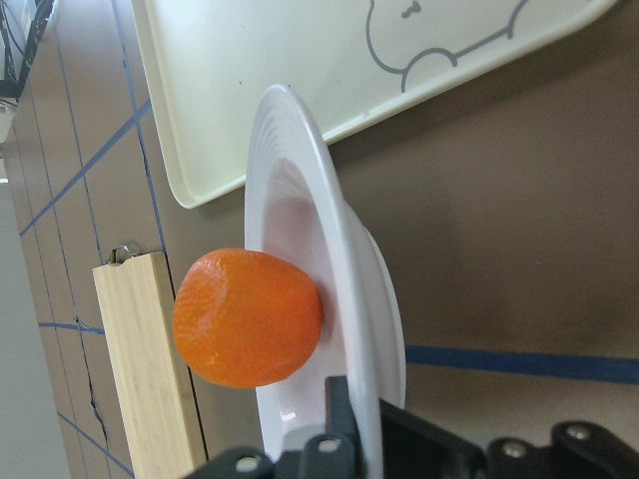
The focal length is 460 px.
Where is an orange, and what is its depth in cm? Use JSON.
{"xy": [247, 313], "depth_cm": 19.1}
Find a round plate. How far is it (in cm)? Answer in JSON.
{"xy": [301, 220], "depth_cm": 21.5}
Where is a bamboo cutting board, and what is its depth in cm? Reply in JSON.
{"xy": [156, 398], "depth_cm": 55.2}
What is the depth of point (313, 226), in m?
0.207
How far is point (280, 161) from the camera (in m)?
0.197
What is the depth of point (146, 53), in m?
0.424
